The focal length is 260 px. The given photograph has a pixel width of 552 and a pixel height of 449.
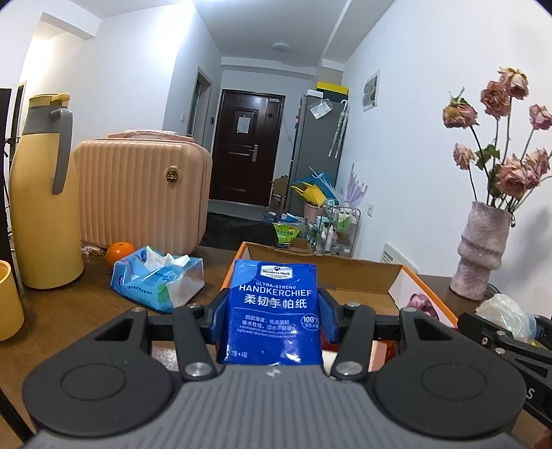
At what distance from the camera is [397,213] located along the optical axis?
4.745 ft

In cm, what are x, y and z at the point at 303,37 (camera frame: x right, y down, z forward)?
(38.8, -266.4, 282.1)

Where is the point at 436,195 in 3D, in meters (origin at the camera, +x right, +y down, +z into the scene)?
(0.776, -0.170, 1.056)

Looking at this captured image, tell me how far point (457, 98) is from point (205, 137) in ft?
13.862

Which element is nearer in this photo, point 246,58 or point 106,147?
point 106,147

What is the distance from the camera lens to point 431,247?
3.478 ft

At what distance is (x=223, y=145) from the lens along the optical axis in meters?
4.577

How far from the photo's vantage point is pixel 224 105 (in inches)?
171.69

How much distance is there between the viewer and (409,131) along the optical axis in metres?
1.343

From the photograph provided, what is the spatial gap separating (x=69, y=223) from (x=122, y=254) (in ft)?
0.373

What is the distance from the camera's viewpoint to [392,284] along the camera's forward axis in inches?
19.74

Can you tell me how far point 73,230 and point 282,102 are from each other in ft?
15.226

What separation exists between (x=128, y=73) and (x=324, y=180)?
254.7 cm

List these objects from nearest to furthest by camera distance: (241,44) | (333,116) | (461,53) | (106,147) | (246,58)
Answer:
(106,147)
(461,53)
(333,116)
(241,44)
(246,58)

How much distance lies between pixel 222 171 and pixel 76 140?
2.789 m

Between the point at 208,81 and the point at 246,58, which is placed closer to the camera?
the point at 208,81

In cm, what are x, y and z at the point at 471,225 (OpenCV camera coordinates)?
(49.5, -1.4, 51.1)

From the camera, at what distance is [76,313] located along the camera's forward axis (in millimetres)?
280

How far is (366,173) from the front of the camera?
2.061 meters

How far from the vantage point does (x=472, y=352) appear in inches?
2.14

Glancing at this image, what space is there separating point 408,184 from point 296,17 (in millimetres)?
2499

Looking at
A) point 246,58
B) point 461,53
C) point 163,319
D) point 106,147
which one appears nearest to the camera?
point 163,319

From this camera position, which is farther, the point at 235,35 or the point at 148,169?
the point at 235,35
